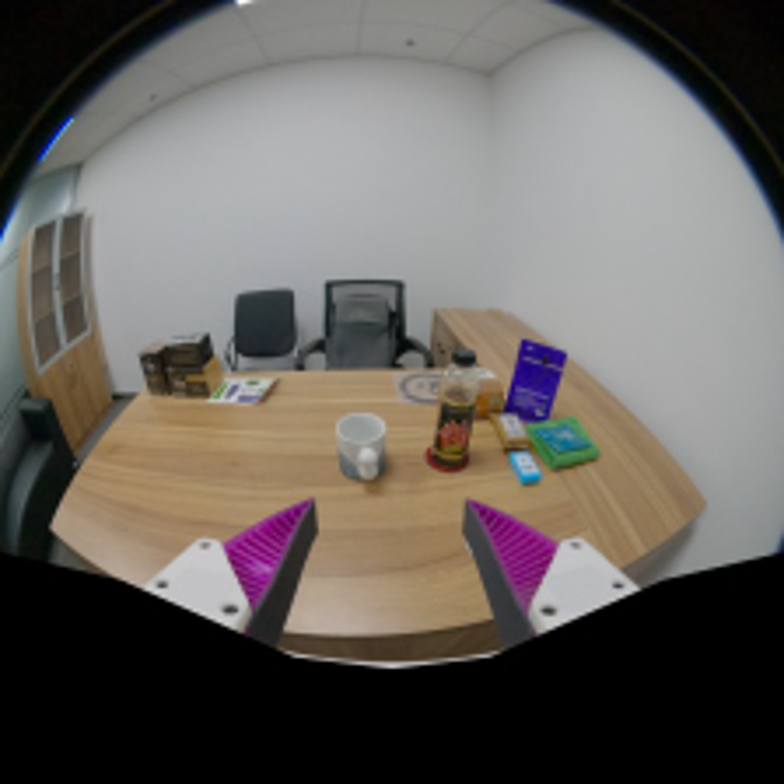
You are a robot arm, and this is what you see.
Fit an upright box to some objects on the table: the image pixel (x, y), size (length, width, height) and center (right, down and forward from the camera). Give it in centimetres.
white gray mug: [362, 435], [11.5, 8.7, 9.1], [-5.7, 11.1, 54.7] cm

